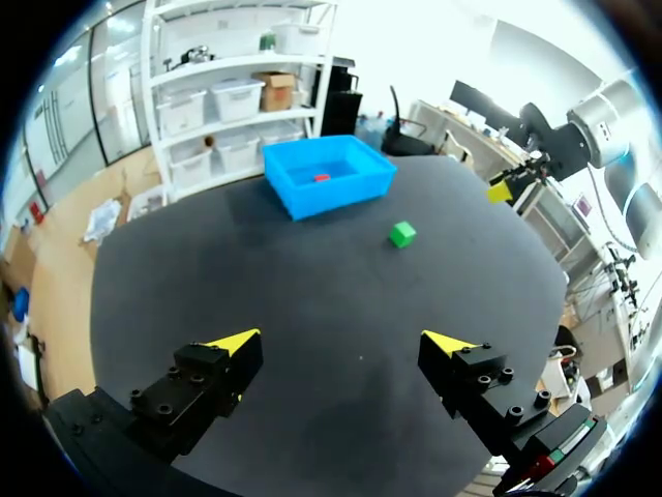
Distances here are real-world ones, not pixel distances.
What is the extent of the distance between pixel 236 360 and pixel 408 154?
1597mm

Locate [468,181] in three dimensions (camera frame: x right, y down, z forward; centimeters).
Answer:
(44.6, -25.1, 64.1)

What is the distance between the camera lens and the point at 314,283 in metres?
0.301

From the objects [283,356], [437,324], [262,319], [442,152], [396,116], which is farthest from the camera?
[442,152]

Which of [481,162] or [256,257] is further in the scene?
[481,162]

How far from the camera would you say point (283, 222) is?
0.362 m

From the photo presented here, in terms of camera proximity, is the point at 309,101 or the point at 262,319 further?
the point at 309,101

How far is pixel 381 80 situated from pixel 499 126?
5.181 feet

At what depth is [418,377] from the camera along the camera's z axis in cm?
24.0

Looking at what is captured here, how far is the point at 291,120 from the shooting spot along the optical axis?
1562mm

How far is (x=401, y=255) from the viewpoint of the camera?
0.365m

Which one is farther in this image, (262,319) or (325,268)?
(325,268)

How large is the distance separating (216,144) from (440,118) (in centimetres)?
255.8

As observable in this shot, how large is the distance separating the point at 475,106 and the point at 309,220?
3.084 m

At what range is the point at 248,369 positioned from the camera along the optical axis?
0.088 metres

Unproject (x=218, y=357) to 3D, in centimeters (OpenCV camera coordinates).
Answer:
(-4.6, 3.9, 6.6)

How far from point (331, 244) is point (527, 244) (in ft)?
2.026

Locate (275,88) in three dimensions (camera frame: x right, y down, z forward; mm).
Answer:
(-399, -1014, 1018)

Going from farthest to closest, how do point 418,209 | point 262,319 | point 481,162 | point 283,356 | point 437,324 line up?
point 481,162 → point 418,209 → point 437,324 → point 262,319 → point 283,356

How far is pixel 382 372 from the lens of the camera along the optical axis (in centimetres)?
23.9

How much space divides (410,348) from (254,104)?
1391 millimetres

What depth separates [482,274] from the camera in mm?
376

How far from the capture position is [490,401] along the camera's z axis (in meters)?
0.036
